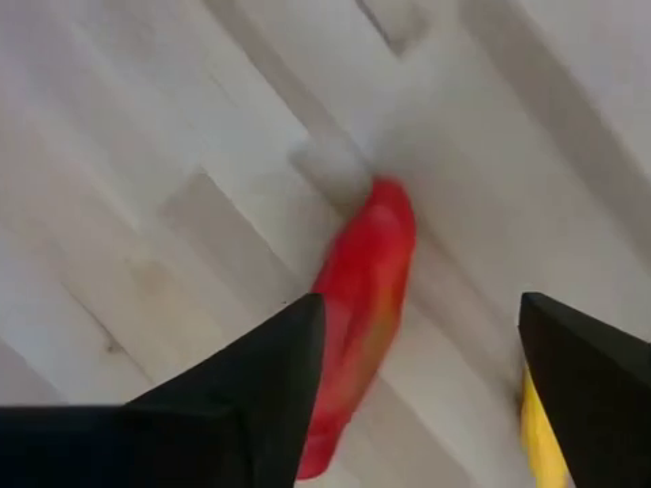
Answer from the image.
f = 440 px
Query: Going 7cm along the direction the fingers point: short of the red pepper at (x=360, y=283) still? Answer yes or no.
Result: no
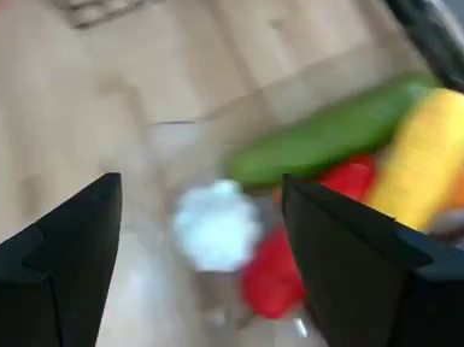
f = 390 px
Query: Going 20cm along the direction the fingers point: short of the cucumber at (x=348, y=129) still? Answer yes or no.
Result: no
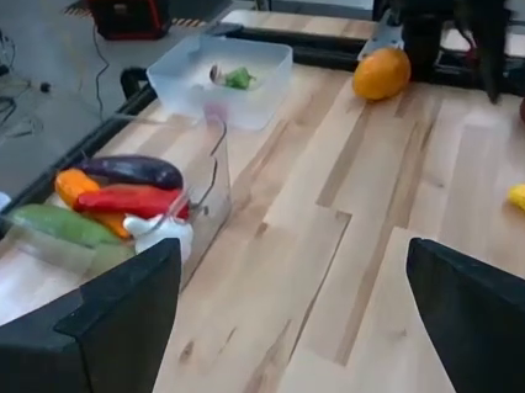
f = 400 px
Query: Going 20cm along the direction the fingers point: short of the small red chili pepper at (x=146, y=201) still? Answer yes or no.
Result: yes
